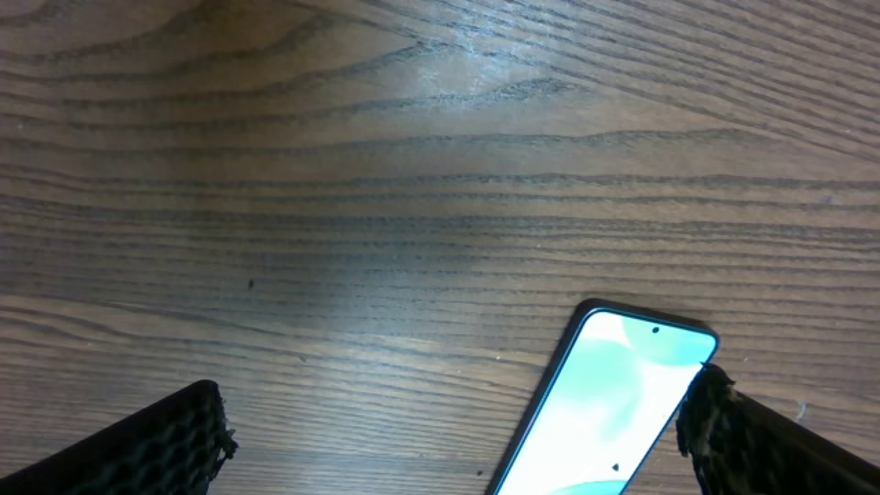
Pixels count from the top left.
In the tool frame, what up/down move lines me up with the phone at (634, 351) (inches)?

Down by 2.5 inches.

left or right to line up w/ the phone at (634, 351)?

Right.

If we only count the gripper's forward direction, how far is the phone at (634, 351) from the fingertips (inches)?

3.8 inches.

